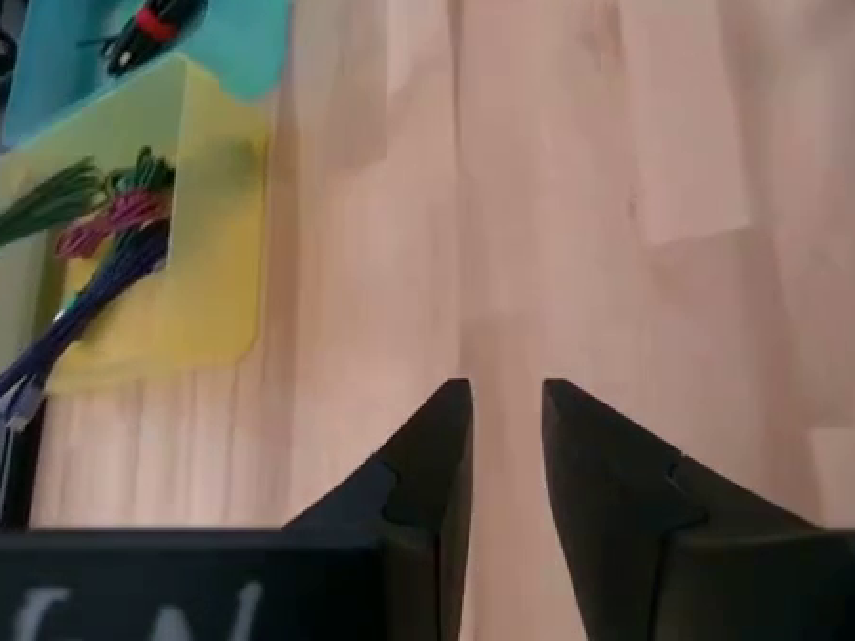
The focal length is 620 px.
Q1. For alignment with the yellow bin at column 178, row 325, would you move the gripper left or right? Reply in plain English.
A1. Hmm, left.

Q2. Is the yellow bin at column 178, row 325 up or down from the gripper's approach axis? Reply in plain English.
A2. Go down.

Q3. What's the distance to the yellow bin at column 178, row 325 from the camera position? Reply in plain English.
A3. It's roughly 12.8 inches from the lens.

